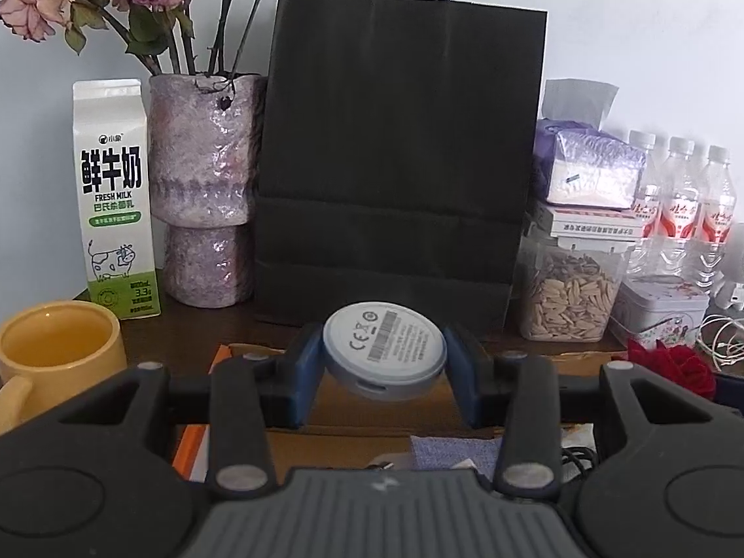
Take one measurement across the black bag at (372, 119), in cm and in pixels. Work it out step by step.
Actual size ~ 24.7 cm
Edge pixels: (266, 108), (533, 136)
Size in pixels = sqrt((533 - 266)**2 + (136 - 108)**2) = 268 px
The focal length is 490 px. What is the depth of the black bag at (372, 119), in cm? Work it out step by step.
Depth = focal length * actual size / size in pixels = 490 * 24.7 / 268 = 45.2 cm
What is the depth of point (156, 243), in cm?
49.8
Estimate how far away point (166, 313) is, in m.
0.465
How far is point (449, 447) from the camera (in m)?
0.253
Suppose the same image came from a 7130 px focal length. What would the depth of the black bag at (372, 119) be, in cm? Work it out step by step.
Depth = focal length * actual size / size in pixels = 7130 * 24.7 / 268 = 657.1 cm
